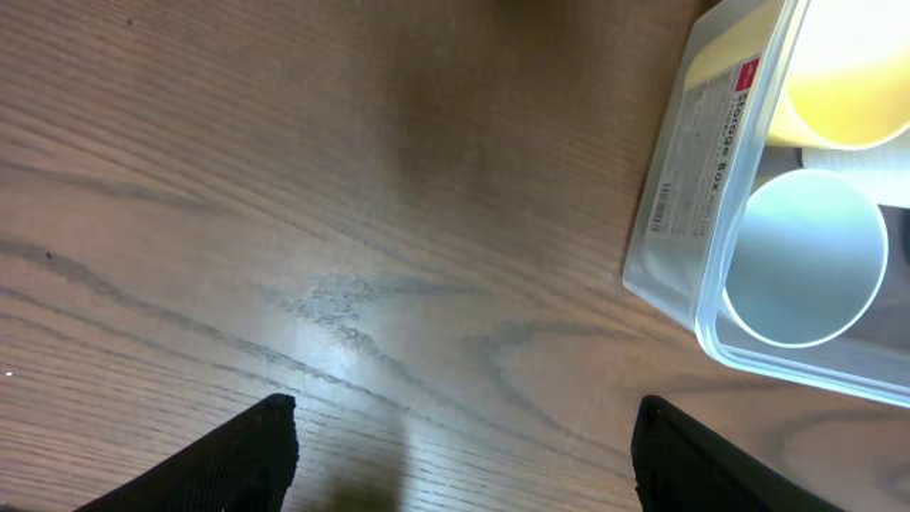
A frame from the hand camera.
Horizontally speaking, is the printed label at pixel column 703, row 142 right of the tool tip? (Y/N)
Y.
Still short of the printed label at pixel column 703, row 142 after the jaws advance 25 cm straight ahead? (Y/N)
N.
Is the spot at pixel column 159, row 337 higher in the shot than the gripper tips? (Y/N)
Y.
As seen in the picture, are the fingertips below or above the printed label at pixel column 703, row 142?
Below.
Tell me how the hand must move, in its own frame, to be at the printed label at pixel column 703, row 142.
11.0 cm right, 2.8 cm up, 13.7 cm forward.
